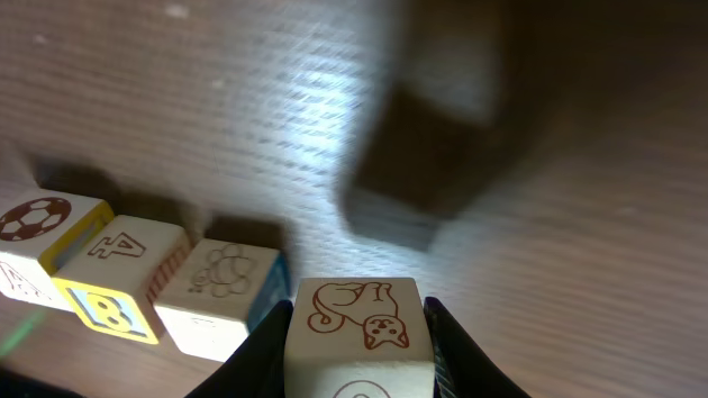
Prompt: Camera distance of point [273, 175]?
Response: 106 mm

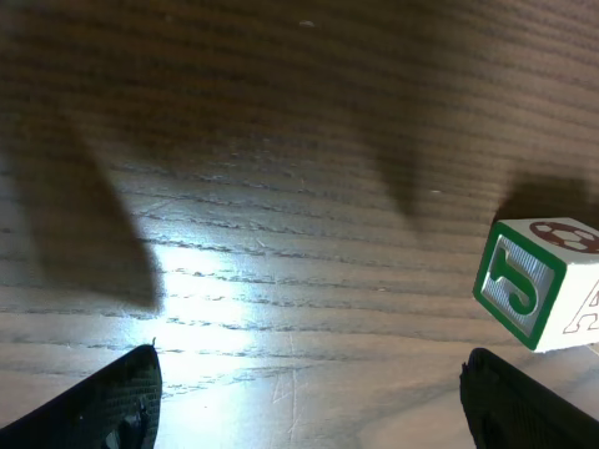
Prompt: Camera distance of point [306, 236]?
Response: 112 mm

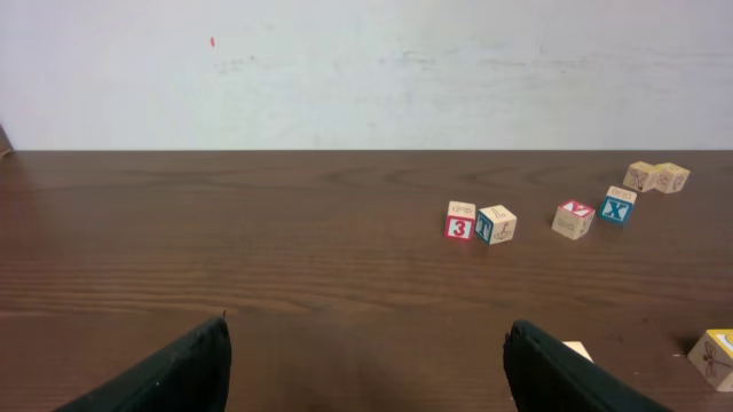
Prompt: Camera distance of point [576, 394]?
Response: 64 mm

